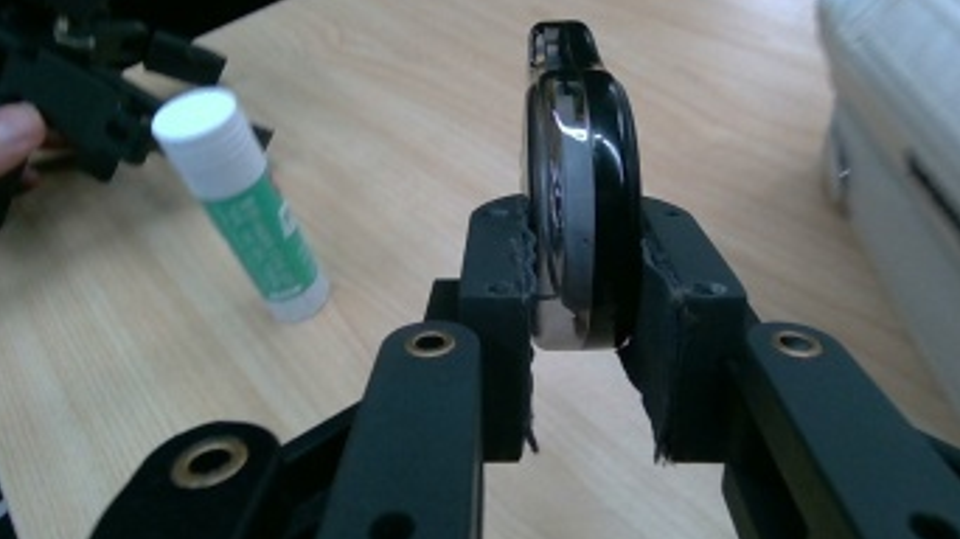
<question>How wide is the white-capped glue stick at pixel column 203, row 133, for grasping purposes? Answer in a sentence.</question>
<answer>The width of the white-capped glue stick at pixel column 203, row 133 is 2.3 centimeters.</answer>
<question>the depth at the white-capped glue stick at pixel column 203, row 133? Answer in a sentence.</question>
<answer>The white-capped glue stick at pixel column 203, row 133 sits 18.0 centimeters from the camera.</answer>
